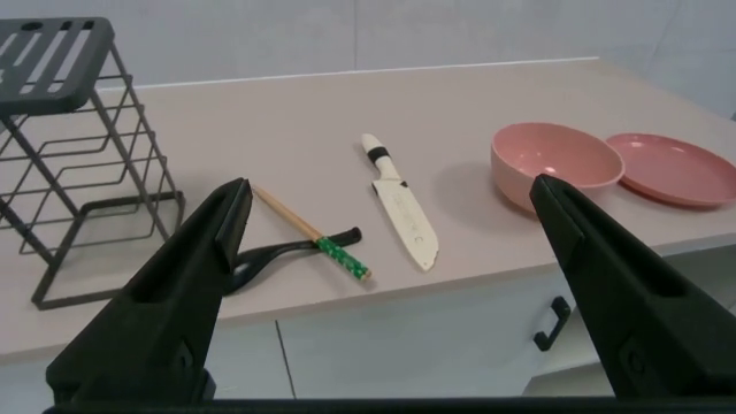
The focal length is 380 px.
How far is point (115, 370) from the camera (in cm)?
6.4
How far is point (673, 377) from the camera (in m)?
0.069
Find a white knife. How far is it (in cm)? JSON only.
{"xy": [412, 225], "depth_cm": 43.6}
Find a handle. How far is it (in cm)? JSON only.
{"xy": [560, 308], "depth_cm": 48.2}
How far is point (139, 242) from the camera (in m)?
0.429
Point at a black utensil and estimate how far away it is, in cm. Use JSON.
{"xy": [251, 260], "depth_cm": 37.3}
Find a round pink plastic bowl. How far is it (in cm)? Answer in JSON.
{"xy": [537, 148], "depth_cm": 50.8}
